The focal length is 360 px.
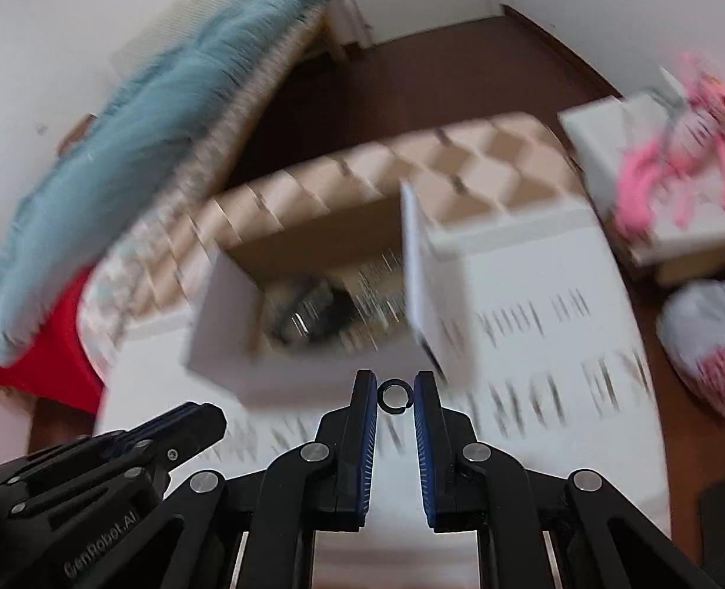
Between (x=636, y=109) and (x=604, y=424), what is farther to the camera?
(x=636, y=109)

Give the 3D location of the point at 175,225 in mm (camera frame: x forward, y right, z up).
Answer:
(526, -305, 110)

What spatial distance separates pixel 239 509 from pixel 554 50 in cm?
186.2

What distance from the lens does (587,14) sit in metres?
0.761

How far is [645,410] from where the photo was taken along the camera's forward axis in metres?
0.167

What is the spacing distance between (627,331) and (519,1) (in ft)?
6.792

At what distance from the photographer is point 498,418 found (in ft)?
0.686

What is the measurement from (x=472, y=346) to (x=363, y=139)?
121.7cm

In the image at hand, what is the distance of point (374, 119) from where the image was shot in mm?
1346

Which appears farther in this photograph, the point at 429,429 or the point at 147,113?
the point at 147,113

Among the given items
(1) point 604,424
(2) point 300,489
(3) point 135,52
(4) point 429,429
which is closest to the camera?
(2) point 300,489

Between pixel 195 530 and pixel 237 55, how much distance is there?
107.9 cm

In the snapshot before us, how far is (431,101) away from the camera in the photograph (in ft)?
4.202

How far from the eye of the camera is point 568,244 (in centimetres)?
25.1

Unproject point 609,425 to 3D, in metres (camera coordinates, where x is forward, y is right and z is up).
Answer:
(0.175, 0.150, -0.083)

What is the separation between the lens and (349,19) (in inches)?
69.21

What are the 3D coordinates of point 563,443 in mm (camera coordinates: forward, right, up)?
(183, 120, -92)

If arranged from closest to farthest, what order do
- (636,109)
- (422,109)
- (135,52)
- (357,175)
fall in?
(357,175) → (636,109) → (422,109) → (135,52)

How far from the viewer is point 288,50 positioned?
1.108 metres

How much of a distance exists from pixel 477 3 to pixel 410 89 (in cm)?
103.2

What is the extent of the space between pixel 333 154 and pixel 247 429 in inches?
47.67

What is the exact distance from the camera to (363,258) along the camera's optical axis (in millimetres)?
312

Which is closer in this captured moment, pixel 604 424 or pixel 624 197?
pixel 604 424
